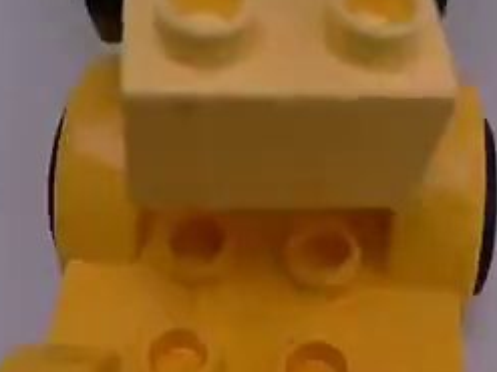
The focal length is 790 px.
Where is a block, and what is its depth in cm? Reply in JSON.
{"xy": [290, 81], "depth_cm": 7.3}
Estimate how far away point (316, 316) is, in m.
0.095
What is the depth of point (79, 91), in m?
0.105
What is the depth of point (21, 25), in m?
0.166
